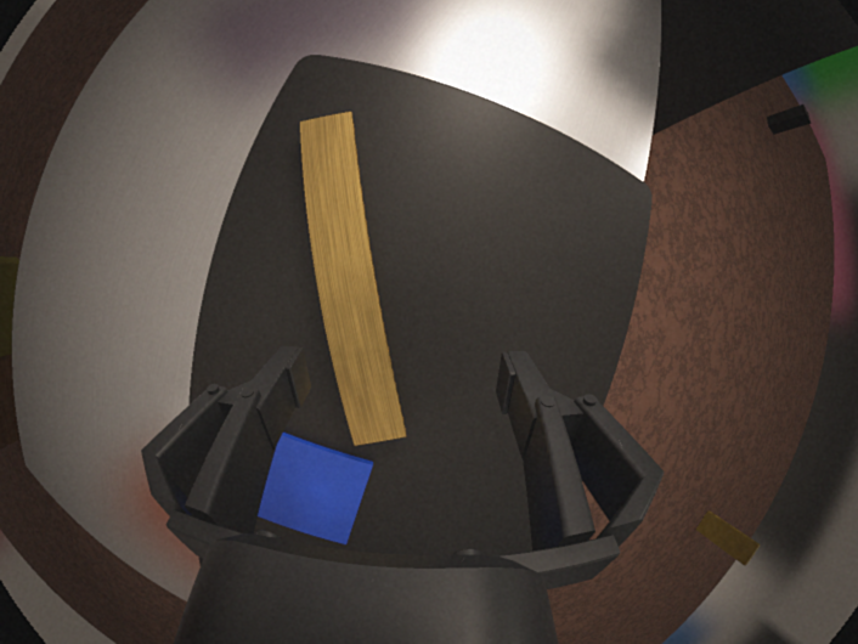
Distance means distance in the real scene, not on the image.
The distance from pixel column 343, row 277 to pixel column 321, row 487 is 15 centimeters.
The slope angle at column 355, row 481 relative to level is 0 degrees.
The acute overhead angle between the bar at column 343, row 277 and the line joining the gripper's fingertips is 79 degrees.
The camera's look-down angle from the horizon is 81 degrees.
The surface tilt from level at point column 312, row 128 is 0 degrees.
